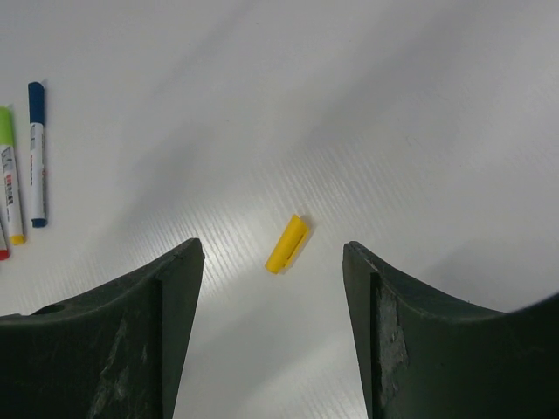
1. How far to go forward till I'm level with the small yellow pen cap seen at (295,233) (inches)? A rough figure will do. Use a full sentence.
Looking down the gripper's axis, the fingertips are behind the small yellow pen cap seen at (295,233) by 2 inches.
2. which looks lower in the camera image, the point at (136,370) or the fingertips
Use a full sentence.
The point at (136,370) is lower in the camera image.
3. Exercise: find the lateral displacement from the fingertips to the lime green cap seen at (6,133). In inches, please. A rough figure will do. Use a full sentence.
To be in line with the lime green cap seen at (6,133), the fingertips should slide 11 inches left.
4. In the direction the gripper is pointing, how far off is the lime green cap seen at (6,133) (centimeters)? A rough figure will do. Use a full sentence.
Only counting the approach direction, the lime green cap seen at (6,133) is forward of the fingertip plane by 19 centimeters.
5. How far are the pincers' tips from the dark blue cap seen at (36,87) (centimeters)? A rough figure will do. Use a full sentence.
Measured from the fingertips, the dark blue cap seen at (36,87) is 33 centimeters away.
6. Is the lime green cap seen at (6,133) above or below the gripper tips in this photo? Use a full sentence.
In the photo, the lime green cap seen at (6,133) is above the gripper tips.
